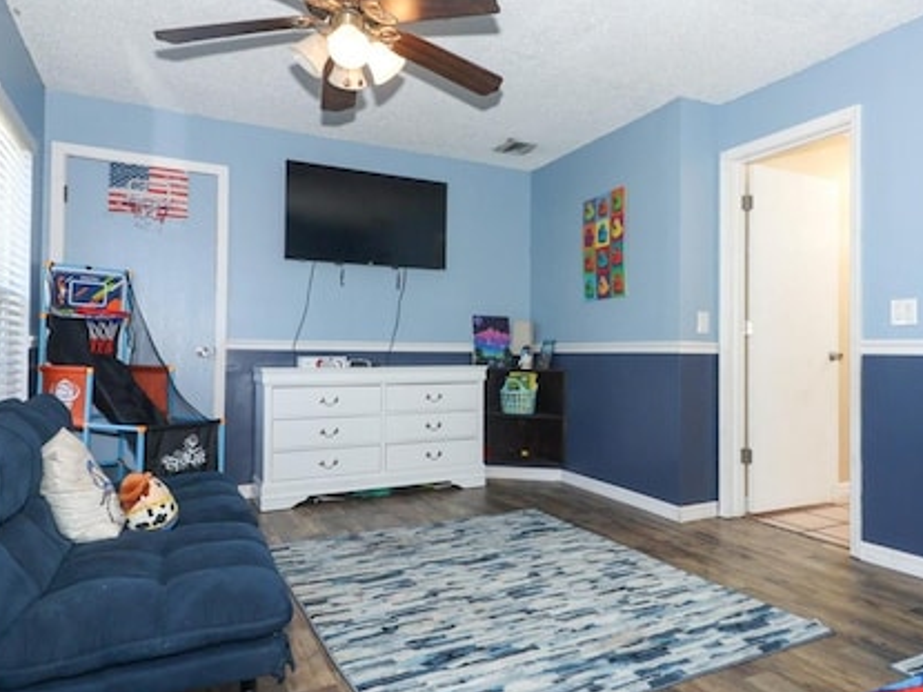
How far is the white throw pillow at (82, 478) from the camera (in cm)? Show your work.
Edge pixels: (58, 430), (110, 539)
True size ≈ 36.4 cm
Size in pixels = √((110 - 58)² + (539 - 430)²) = 121 px
Focal length ≈ 650 px
Distance from the camera = focal length · true size / size in pixels = 650 · 36.4 / 121 = 195.5 cm
